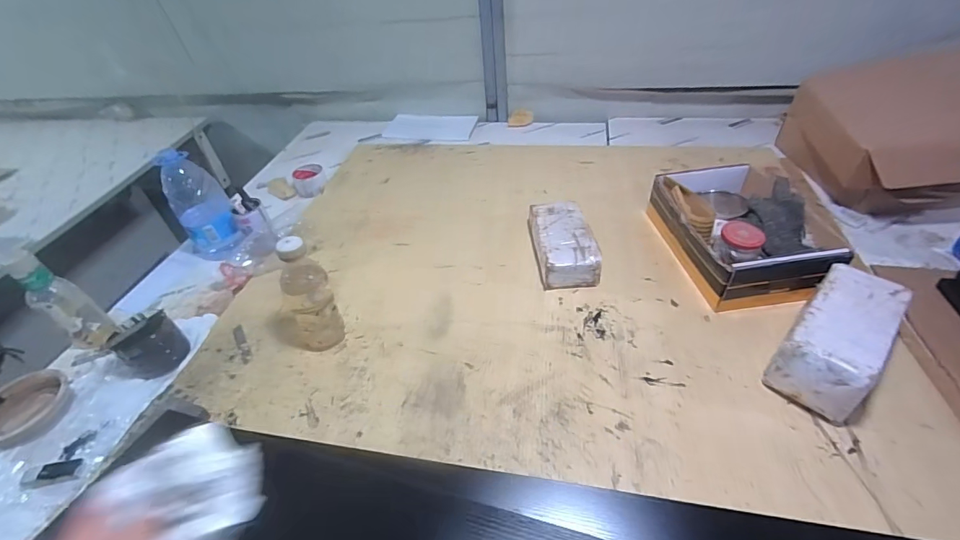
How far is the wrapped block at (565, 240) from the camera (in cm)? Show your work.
Edge pixels: (564, 201), (564, 288)
Actual size ≈ 17.5 cm
Size in the image = 288 - 201 = 87 px
Focal length ≈ 420 px
Depth = focal length · actual size / size in the image = 420 · 17.5 / 87 = 84.5 cm
